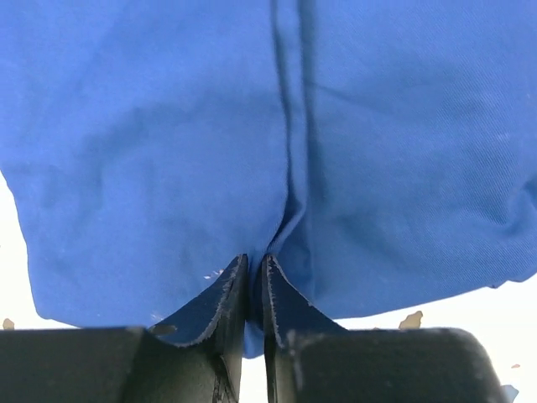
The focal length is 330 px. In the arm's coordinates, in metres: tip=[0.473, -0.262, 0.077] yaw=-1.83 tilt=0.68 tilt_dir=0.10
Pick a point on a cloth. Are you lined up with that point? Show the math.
Cloth: pixel (349, 138)
Spot straight below the gripper: (261, 252)
Gap right in the image ≈ 0.038 m
Gap up in the image ≈ 0.052 m
Image right, in the arm's axes = (cos(yaw), sin(yaw)) = (cos(-1.83), sin(-1.83)) = (-0.256, -0.967)
Image up, in the arm's axes = (-sin(yaw), cos(yaw)) = (0.967, -0.256)
Move = gap right × image right + gap up × image up = 0.038 × (-0.256, -0.967) + 0.052 × (0.967, -0.256) = (0.041, -0.050) m
Target = tip + move = (0.473, -0.262) + (0.041, -0.050) = (0.514, -0.312) m
Length of the move = √(0.041² + (-0.050)²) = 0.065 m
Lined up (within 0.02 m)? 0.065 ≥ 0.02, so no
